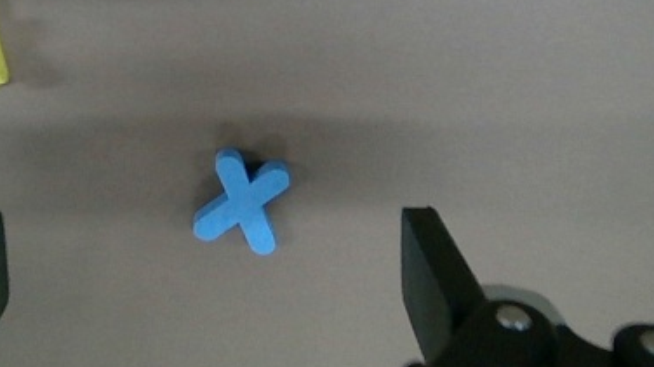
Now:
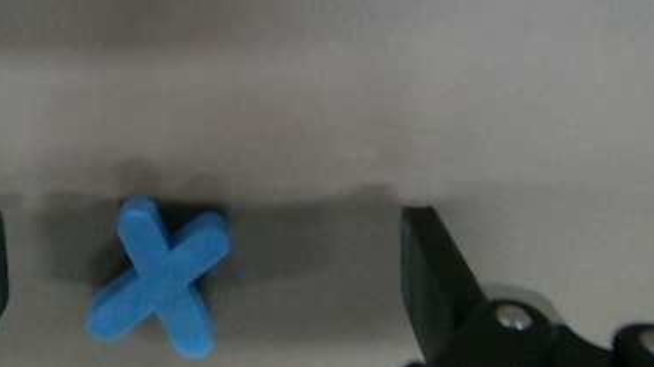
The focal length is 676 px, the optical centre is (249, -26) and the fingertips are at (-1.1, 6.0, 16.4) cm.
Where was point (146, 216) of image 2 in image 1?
[235, 160]
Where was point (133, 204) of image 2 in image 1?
[225, 152]
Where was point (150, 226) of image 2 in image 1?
[237, 167]
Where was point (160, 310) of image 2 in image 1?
[242, 222]
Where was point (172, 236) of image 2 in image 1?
[251, 174]
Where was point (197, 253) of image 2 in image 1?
[268, 185]
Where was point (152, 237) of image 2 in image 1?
[238, 174]
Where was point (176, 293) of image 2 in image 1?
[253, 211]
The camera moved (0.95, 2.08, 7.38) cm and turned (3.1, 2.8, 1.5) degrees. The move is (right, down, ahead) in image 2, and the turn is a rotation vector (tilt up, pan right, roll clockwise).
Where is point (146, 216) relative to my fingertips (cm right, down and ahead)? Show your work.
Match in image 1: (235, 160)
Lens distortion: small
With the camera's turn undone = (235, 160) rotated by (-3.1, -2.8, -1.5) degrees = (207, 201)
Shift in x = 207 - 146 = 61 px
Pixels from centre = 207 - 249 = -42 px
Depth = (focal length * move right - pixels from centre * move ahead) / shift = (676 * 0.95 - (-42) * 7.38) / 61 = (642.2 - (-309.96)) / 61 = 952.16 / 61 = 15.6 cm
Right of the camera = (x - centre x) * depth / focal length = (146 - 249) * 15.6 / 676 = -2.4 cm
Down from the camera = (y - centre y) * depth / focal length = (216 - (-26)) * 15.6 / 676 = 5.6 cm
From the fingertips = (right, down, depth) - fingertips = (-2.4, 5.6, 15.6) - (-1.1, 6.0, 16.4) = (-1.3, -0.4, -0.8) cm
If I closed now, would that point be between the fingertips? yes
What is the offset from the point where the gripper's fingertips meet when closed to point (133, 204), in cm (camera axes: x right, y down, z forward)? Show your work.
Match in image 1: (225, 152)
Lens distortion: small
With the camera's turn undone = (225, 152) rotated by (-3.1, -2.8, -1.5) degrees = (196, 193)
Shift in x = 196 - 133 = 63 px
Pixels from centre = 196 - 249 = -53 px
Depth = (focal length * move right - pixels from centre * move ahead) / shift = (676 * 0.95 - (-53) * 7.38) / 63 = (642.2 - (-391.14)) / 63 = 1033.34 / 63 = 16.4 cm
Right of the camera = (x - centre x) * depth / focal length = (133 - 249) * 16.4 / 676 = -2.8 cm
Down from the camera = (y - centre y) * depth / focal length = (204 - (-26)) * 16.4 / 676 = 5.6 cm
From the fingertips = (right, down, depth) - fingertips = (-2.8, 5.6, 16.4) - (-1.1, 6.0, 16.4) = (-1.7, -0.4, 0.0) cm
If I closed now, would that point be between the fingertips? yes
